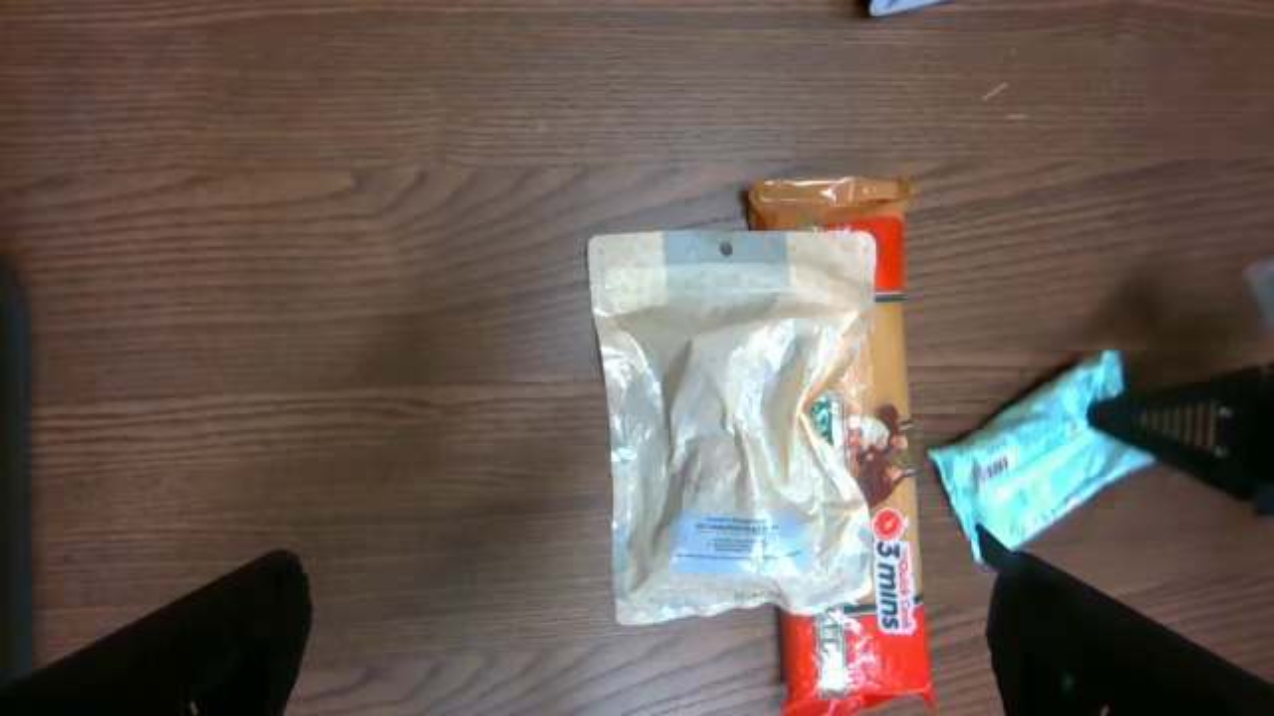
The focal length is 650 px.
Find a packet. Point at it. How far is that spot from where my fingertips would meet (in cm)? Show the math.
Where the fingertips would meet: pixel (634, 589), depth ≈ 9.5 cm
Packet: pixel (731, 311), depth ≈ 37.2 cm
Forward = object depth − fingertip depth = 37.2 − 9.5 = 27.7 cm
Right of the fingertips ≈ 5.3 cm
Down from the fingertips ≈ -6.2 cm
Total distance = √(forward² + right² + down²) = √(27.7² + 5.3² + (-6.2)²) = 28.9 cm
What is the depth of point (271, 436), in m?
0.364
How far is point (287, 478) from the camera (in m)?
0.366
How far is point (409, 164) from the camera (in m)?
0.368
